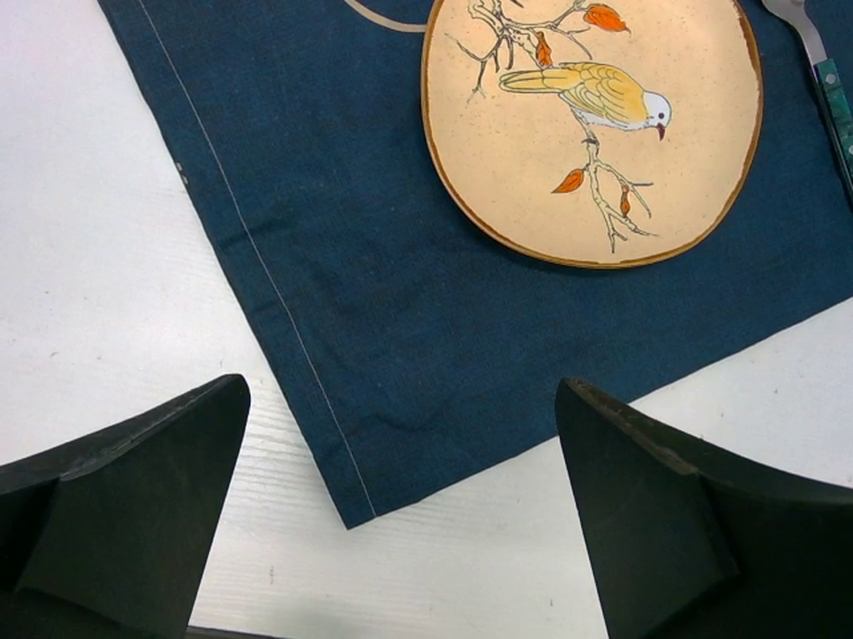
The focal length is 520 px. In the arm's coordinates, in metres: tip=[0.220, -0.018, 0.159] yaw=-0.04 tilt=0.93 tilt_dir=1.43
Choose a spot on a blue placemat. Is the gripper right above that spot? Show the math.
Blue placemat: at (419, 342)
Going straight down, the gripper lands at: (377, 367)
Error right in the image ≈ 0.023 m
Error up in the image ≈ 0.014 m
Image right, in the arm's axes = (cos(yaw), sin(yaw)) = (cos(-0.04), sin(-0.04)) = (0.999, -0.040)
Image up, in the arm's axes = (-sin(yaw), cos(yaw)) = (0.040, 0.999)
Move = error right × image right + error up × image up = 0.023 × (0.999, -0.040) + 0.014 × (0.040, 0.999) = (0.024, 0.013) m
New position = tip + move = (0.220, -0.018) + (0.024, 0.013) = (0.244, -0.005) m
Length of the move = √(0.024² + 0.013²) = 0.027 m
Lined up (within 0.02 m)? 0.027 ≥ 0.02, so no
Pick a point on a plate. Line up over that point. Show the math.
Plate: at (591, 127)
Going straight down, the gripper lands at: (377, 367)
Error right in the image ≈ 0.121 m
Error up in the image ≈ 0.140 m
Image right, in the arm's axes = (cos(yaw), sin(yaw)) = (cos(-0.04), sin(-0.04)) = (0.999, -0.040)
Image up, in the arm's axes = (-sin(yaw), cos(yaw)) = (0.040, 0.999)
Move = error right × image right + error up × image up = 0.121 × (0.999, -0.040) + 0.140 × (0.040, 0.999) = (0.126, 0.135) m
New position = tip + move = (0.220, -0.018) + (0.126, 0.135) = (0.346, 0.117) m
Length of the move = √(0.126² + 0.135²) = 0.185 m
Already lined up (within 0.02 m)? 0.185 ≥ 0.02, so no
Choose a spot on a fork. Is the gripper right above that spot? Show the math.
Fork: at (816, 49)
Going straight down, the gripper lands at: (377, 367)
Error right in the image ≈ 0.266 m
Error up in the image ≈ 0.197 m
Image right, in the arm's axes = (cos(yaw), sin(yaw)) = (cos(-0.04), sin(-0.04)) = (0.999, -0.040)
Image up, in the arm's axes = (-sin(yaw), cos(yaw)) = (0.040, 0.999)
Move = error right × image right + error up × image up = 0.266 × (0.999, -0.040) + 0.197 × (0.040, 0.999) = (0.274, 0.186) m
New position = tip + move = (0.220, -0.018) + (0.274, 0.186) = (0.494, 0.168) m
Length of the move = √(0.274² + 0.186²) = 0.331 m
Lined up (within 0.02 m)? 0.331 ≥ 0.02, so no
